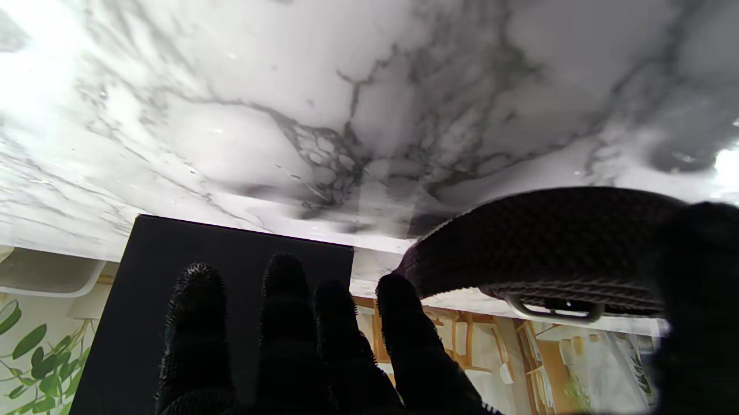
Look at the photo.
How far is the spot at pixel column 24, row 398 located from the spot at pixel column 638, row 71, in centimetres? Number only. 77.8
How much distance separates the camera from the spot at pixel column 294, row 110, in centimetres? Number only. 8.6
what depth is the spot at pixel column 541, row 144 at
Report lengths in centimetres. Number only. 8.8
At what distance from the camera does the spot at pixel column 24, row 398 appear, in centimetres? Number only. 47.3
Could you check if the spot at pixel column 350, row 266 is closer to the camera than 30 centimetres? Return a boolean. True
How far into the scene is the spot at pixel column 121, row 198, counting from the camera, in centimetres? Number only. 17.6
